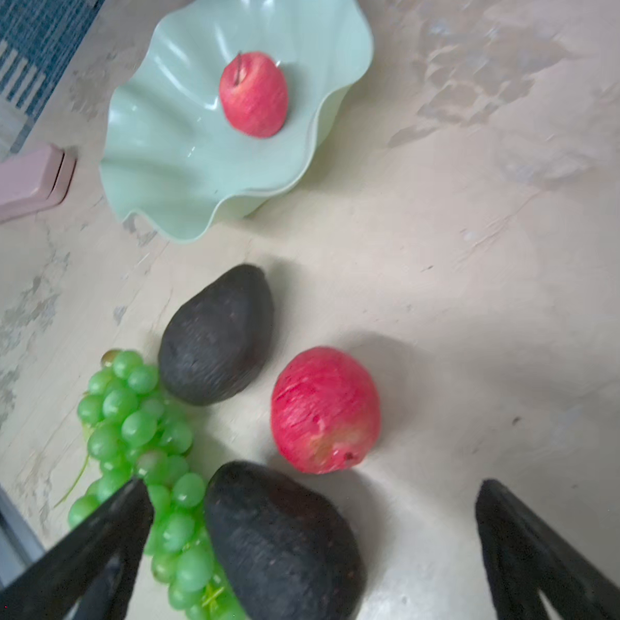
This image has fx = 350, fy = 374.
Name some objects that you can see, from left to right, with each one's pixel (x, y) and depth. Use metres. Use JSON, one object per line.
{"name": "green grape bunch", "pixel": [133, 428], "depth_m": 0.201}
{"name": "light green bowl", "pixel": [172, 158], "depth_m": 0.317}
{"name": "dark avocado", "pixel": [218, 341], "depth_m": 0.201}
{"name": "red apple", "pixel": [253, 93], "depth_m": 0.259}
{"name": "dark avocado", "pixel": [284, 551], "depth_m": 0.151}
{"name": "red apple", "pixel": [325, 417], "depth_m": 0.158}

